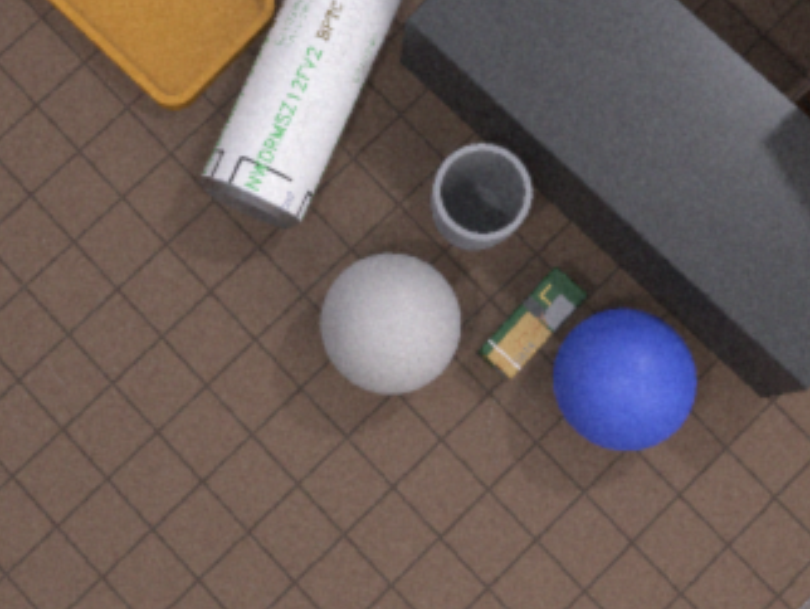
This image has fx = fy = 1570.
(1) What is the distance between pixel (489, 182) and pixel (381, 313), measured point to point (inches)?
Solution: 4.2 in
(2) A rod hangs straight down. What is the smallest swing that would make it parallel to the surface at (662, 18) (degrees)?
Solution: 90 deg
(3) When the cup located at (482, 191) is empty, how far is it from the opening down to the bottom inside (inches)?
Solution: 2.5 in
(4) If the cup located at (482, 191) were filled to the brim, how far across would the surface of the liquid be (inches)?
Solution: 1.5 in
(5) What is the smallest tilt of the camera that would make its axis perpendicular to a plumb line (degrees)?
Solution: 84 deg
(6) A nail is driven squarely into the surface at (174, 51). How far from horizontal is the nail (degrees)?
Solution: 90 deg
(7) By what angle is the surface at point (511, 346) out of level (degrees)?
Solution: 0 deg
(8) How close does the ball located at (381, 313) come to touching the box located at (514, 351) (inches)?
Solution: 0.5 in
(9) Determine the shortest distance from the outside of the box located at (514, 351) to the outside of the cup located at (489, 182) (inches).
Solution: 1.1 in
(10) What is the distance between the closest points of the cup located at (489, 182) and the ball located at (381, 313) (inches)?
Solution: 0.6 in
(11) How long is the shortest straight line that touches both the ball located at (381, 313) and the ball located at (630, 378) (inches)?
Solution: 1.9 in
